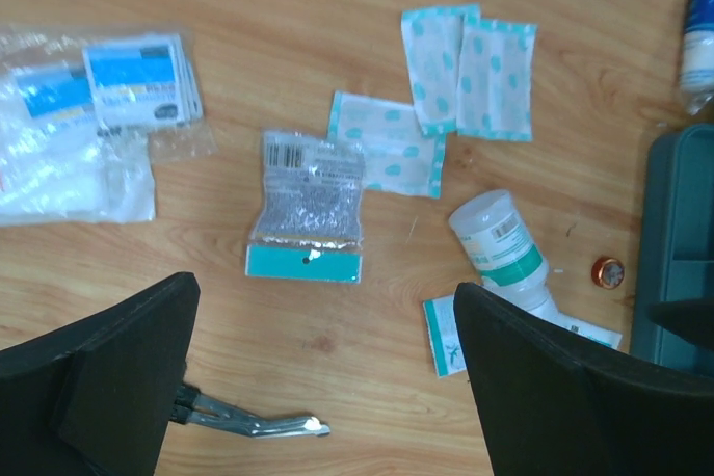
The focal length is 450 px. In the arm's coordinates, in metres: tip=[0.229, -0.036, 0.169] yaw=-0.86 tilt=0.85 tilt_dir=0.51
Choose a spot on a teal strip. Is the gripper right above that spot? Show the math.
Teal strip: at (429, 303)
Spot straight below the gripper: (276, 247)
Gap right in the image ≈ 0.116 m
Gap up in the image ≈ -0.043 m
Image right, in the arm's axes = (cos(yaw), sin(yaw)) = (cos(-0.86), sin(-0.86)) = (0.652, -0.758)
Image up, in the arm's axes = (-sin(yaw), cos(yaw)) = (0.758, 0.652)
Move = gap right × image right + gap up × image up = 0.116 × (0.652, -0.758) + (-0.043) × (0.758, 0.652) = (0.043, -0.116) m
New position = tip + move = (0.229, -0.036) + (0.043, -0.116) = (0.272, -0.152) m
Distance to move = √(0.043² + (-0.116)²) = 0.124 m
Lined up (within 0.02 m)? 0.124 ≥ 0.02, so no
